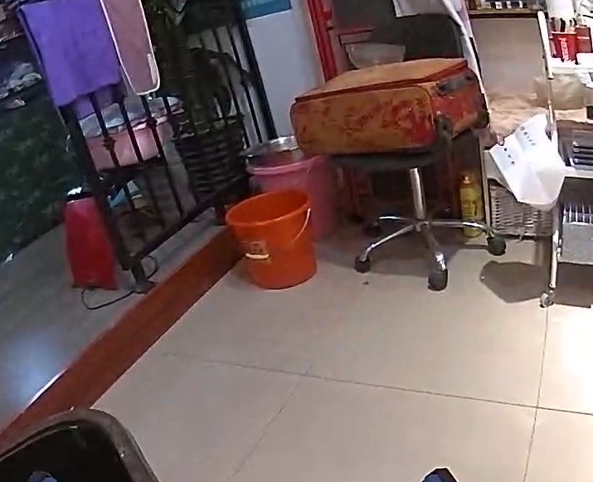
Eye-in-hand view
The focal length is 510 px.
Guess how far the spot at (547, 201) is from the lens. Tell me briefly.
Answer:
I'd say 1.18m.
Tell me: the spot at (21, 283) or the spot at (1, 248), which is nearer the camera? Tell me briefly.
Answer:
The spot at (21, 283) is the nearer one.
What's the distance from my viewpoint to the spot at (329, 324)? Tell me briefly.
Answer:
The camera is 1.46m from the spot at (329, 324).
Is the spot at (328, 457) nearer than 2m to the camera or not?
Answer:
yes
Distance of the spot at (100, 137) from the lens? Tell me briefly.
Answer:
I'd estimate 1.48m.
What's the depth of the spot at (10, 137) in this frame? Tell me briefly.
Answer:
Around 2.44m.
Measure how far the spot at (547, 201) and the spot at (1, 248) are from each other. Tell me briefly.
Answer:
Best guess: 2.46m.
